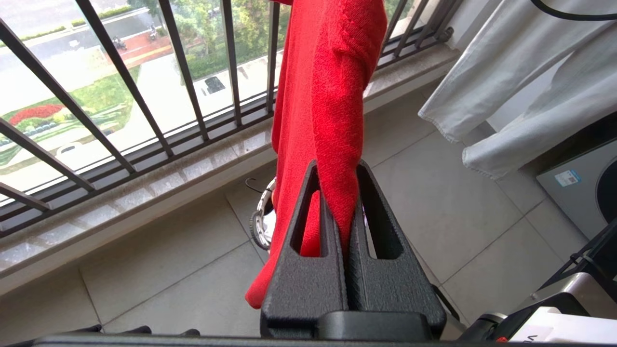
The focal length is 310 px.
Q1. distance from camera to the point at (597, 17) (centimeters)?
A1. 62.0

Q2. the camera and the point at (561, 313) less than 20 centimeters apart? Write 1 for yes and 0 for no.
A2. 0

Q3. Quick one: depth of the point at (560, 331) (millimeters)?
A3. 411

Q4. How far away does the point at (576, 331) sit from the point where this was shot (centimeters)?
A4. 39.5

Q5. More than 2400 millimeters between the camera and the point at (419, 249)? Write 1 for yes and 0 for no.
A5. 0

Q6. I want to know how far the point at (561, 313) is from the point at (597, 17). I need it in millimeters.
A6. 576

